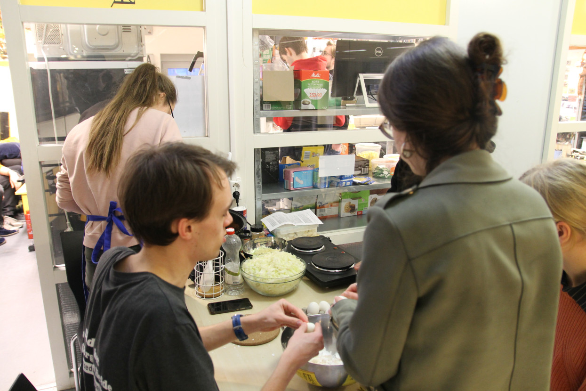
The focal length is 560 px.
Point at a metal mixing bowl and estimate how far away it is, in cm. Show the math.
Location: (320, 369)
Opposite edges: (308, 316), (332, 386)
Apparent span = sqrt((332 - 308)**2 + (386 - 316)**2) = 74 px
True span ~ 20.9 cm
Distance from the camera = focal length * true span / apparent span = 560 * 20.9 / 74 = 158.2 cm
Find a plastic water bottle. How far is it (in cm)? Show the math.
Location: (232, 264)
Opposite edges: (231, 228), (234, 295)
Apparent span = sqrt((234 - 231)**2 + (295 - 228)**2) = 67 px
True span ~ 26.1 cm
Distance from the camera = focal length * true span / apparent span = 560 * 26.1 / 67 = 218.1 cm
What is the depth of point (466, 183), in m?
1.231
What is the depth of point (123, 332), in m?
1.289
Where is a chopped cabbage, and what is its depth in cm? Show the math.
Location: (273, 272)
Opposite edges: (243, 274), (303, 271)
Apparent span = sqrt((303 - 243)**2 + (274 - 271)**2) = 60 px
True span ~ 22.4 cm
Distance from the camera = focal length * true span / apparent span = 560 * 22.4 / 60 = 209.1 cm
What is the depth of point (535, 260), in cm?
126.9
